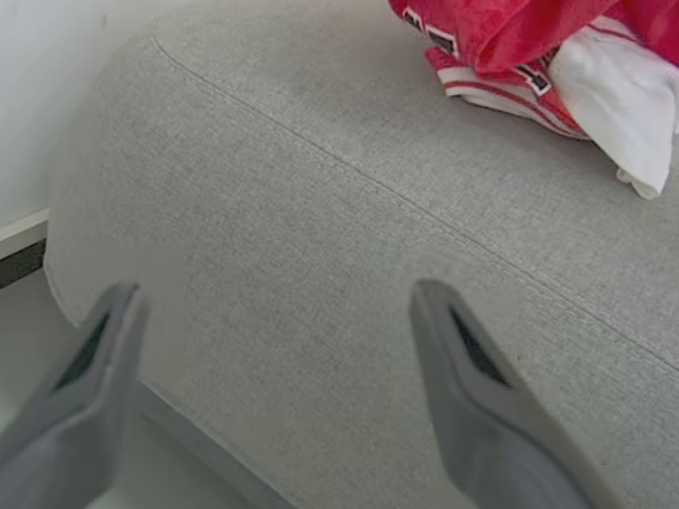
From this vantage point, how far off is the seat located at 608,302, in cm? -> 33.4
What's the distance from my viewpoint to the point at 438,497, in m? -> 0.367
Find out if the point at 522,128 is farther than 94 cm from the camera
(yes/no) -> no
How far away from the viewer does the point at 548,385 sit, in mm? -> 328
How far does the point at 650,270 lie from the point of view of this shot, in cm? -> 34.6
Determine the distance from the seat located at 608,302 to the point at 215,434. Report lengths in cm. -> 26.4
